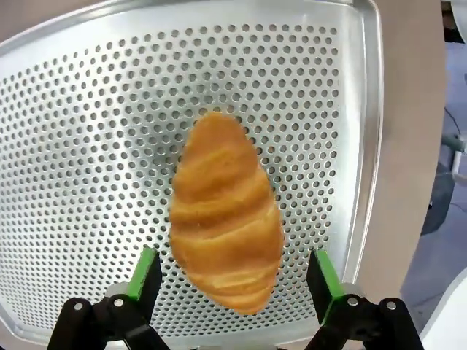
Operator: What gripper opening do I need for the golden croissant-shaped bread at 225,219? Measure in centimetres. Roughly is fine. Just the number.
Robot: 6
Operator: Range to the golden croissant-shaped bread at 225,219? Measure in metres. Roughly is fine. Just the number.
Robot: 0.13
